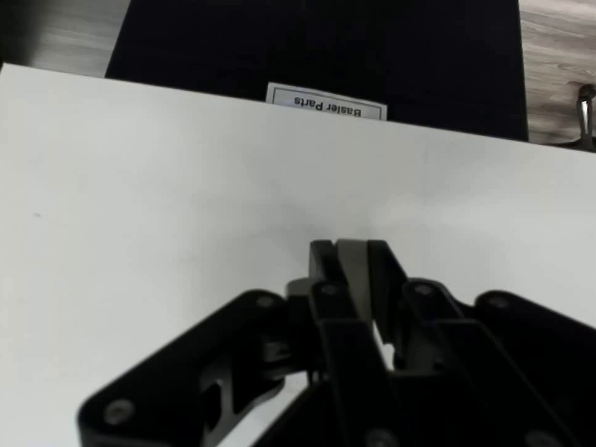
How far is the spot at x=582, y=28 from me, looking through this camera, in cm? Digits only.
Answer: 180.0
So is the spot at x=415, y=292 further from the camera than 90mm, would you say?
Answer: yes
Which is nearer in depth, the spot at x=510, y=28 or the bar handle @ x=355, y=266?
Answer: bar handle @ x=355, y=266
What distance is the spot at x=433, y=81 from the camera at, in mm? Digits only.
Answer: 360
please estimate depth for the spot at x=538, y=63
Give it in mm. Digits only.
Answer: 1981
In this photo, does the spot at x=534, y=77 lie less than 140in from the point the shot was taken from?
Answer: yes
